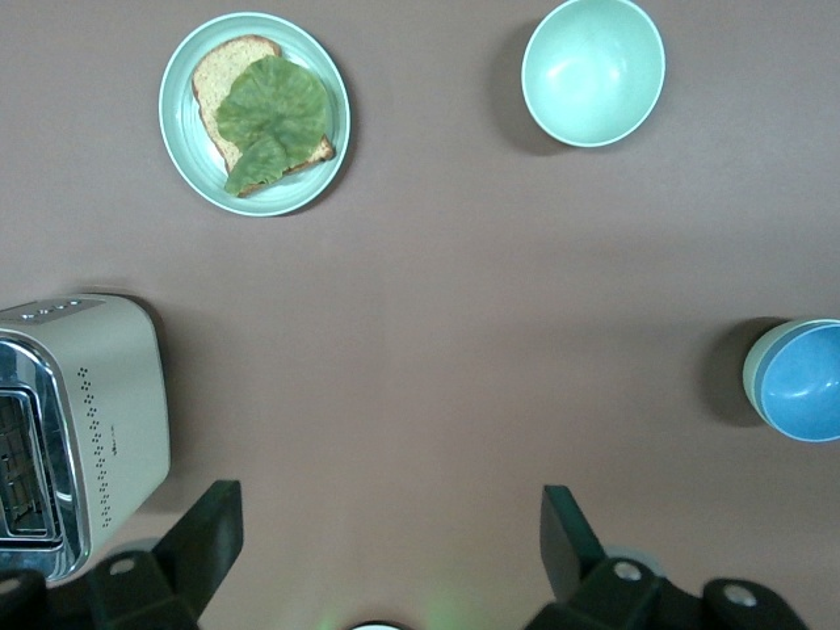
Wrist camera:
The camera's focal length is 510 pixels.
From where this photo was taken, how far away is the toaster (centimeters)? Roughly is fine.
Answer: 46cm
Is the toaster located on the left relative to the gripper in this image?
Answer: yes
